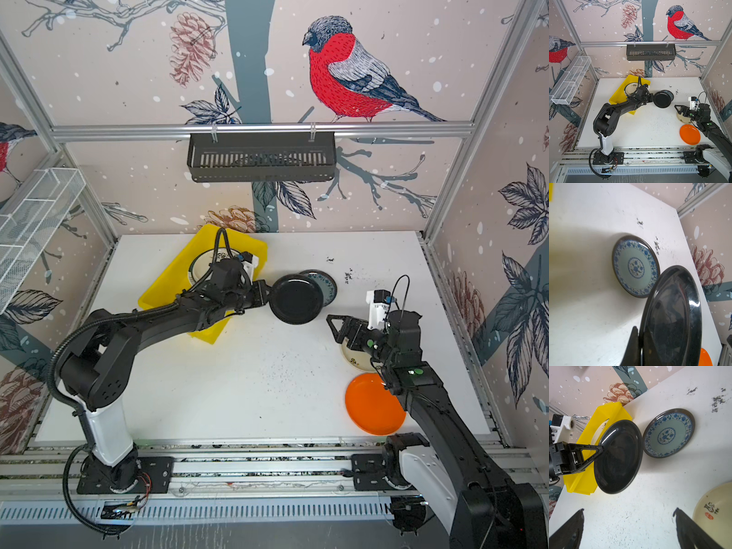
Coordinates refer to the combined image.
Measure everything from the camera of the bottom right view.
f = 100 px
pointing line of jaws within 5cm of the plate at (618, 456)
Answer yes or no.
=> Yes.
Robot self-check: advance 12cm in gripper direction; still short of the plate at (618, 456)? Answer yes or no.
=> Yes.
